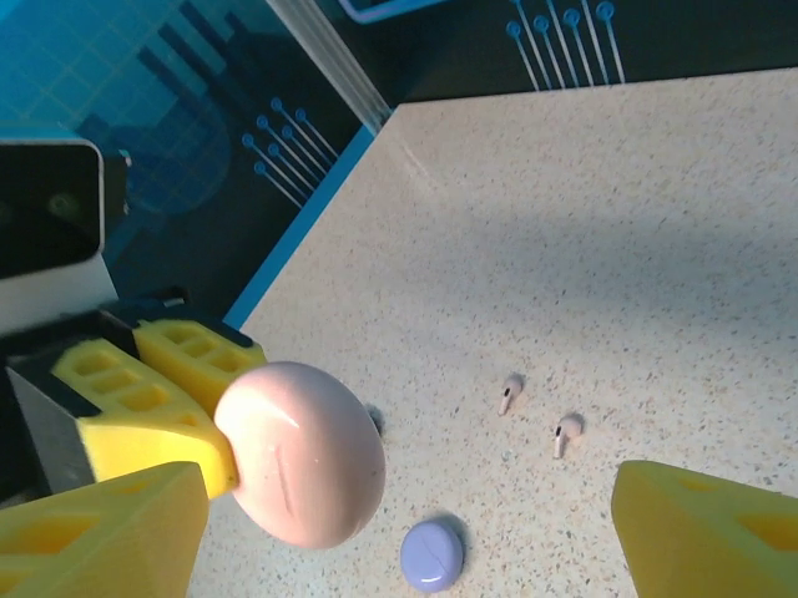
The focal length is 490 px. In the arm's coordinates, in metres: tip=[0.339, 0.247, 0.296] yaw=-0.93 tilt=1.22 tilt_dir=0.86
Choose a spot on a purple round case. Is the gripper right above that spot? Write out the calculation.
Purple round case: pixel (433, 553)
Going straight down, the gripper lands: below the picture
Gap right in the picture ≈ -0.138 m
Gap up in the picture ≈ 0.056 m
Picture right, in the arm's axes = (cos(yaw), sin(yaw)) = (cos(-0.93), sin(-0.93)) = (0.598, -0.802)
Picture up, in the arm's axes = (-sin(yaw), cos(yaw)) = (0.802, 0.598)
Move = gap right × picture right + gap up × picture up = -0.138 × (0.598, -0.802) + 0.056 × (0.802, 0.598) = (-0.038, 0.144) m
Target = tip + move = (0.339, 0.247) + (-0.038, 0.144) = (0.301, 0.391) m
Distance to move = √((-0.038)² + 0.144²) = 0.149 m
Lined up (within 0.02 m)? 0.149 ≥ 0.02, so no
